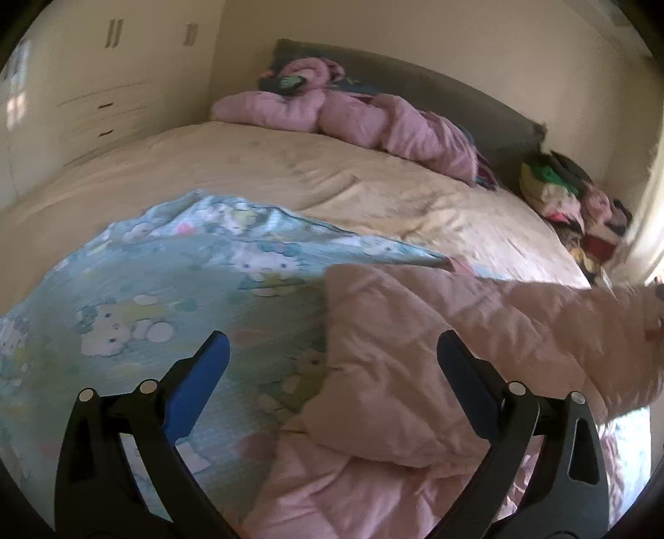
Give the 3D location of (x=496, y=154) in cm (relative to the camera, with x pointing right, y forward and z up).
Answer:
(115.5, 139.3, 77.1)

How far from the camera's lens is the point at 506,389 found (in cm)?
6.0

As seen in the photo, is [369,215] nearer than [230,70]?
Yes

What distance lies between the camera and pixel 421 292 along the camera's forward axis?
0.24 meters

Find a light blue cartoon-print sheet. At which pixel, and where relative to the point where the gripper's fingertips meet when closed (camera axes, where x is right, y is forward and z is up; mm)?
(166, 290), offset (-192, 121, 4)

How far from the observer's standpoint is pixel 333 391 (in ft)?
0.54

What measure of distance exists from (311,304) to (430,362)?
15.0cm

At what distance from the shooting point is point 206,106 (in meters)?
1.91

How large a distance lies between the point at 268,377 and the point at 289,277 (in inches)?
5.30

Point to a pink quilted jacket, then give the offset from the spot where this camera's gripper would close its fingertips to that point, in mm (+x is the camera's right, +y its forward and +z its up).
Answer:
(415, 373), offset (64, 42, -48)

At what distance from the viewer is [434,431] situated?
13.6cm

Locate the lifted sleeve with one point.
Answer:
[560, 315]

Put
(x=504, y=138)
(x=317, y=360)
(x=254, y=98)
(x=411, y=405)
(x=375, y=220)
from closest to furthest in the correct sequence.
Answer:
(x=411, y=405) < (x=317, y=360) < (x=375, y=220) < (x=254, y=98) < (x=504, y=138)

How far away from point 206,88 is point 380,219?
2.40m

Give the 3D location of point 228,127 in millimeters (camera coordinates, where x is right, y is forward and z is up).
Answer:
(-450, 927, 595)

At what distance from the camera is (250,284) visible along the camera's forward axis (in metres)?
0.29

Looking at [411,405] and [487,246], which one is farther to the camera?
[487,246]

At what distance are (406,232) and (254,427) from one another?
432mm

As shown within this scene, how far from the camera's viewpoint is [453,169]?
1.00 meters

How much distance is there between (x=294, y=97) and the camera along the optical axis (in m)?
1.04
